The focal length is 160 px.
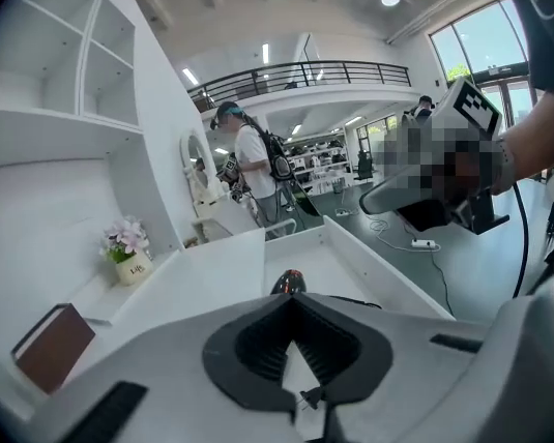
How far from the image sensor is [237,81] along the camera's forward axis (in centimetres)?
330.5

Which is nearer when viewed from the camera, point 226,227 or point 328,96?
point 226,227

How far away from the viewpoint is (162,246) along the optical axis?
2.005 feet

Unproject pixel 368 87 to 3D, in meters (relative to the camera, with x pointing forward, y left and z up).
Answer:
(3.015, -2.405, 3.648)

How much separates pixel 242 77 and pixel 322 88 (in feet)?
7.178

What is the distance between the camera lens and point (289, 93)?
3200 mm

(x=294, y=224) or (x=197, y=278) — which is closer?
(x=197, y=278)

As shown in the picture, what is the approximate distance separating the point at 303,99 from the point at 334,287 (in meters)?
4.401

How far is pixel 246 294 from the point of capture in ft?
0.955

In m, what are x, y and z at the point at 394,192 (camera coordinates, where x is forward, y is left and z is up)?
(0.121, -0.108, 0.027)

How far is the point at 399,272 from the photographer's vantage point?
24.3 centimetres

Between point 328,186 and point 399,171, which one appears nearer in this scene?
point 399,171

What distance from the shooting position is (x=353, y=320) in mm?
65

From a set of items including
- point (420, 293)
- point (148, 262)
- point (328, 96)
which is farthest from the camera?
point (328, 96)

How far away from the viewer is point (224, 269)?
0.411 m

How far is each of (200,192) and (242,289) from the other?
4.312 feet

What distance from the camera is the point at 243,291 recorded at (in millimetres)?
305

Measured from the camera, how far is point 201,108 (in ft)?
11.427

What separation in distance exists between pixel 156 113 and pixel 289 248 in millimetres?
1418

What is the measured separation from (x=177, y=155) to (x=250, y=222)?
0.898 meters

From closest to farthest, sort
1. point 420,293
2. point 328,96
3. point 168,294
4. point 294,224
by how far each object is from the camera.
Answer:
point 420,293 → point 168,294 → point 294,224 → point 328,96

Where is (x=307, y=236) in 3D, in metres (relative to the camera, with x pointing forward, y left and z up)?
(0.606, -0.118, -0.060)

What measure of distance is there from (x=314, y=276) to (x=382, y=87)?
543.9cm
